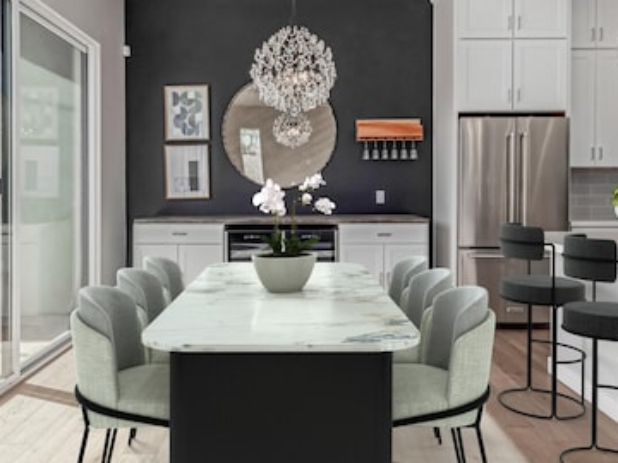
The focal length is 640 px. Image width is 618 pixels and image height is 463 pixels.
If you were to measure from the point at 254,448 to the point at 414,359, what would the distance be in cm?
97

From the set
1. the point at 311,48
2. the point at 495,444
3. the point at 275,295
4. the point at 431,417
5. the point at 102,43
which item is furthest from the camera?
the point at 102,43

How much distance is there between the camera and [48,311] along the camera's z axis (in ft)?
14.3

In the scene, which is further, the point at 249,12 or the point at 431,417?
the point at 249,12

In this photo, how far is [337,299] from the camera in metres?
2.46

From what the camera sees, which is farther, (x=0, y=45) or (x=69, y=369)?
(x=69, y=369)

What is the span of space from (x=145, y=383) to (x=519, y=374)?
108 inches

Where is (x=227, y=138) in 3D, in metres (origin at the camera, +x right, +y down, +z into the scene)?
(-0.76, -0.88, 5.86)

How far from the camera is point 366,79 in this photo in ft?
19.3

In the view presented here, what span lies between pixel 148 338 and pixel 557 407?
101 inches

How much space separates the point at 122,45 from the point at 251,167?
163cm

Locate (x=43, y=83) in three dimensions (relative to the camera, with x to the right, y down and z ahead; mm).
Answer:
(-1772, -995, 4158)

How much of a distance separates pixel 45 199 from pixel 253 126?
7.20 ft

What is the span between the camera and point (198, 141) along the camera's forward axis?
588 centimetres

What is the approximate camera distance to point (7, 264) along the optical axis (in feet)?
11.9

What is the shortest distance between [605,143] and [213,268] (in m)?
3.97

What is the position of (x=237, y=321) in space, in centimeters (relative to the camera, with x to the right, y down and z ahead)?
(-23, 28, 204)

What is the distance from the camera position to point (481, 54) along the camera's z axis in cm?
519

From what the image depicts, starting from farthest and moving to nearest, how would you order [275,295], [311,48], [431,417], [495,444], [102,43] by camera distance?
[102,43] → [311,48] → [495,444] → [275,295] → [431,417]

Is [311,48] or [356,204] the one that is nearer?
[311,48]

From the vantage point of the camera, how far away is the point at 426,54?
19.4 feet

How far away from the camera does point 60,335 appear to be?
4.61 m

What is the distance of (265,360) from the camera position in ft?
6.17
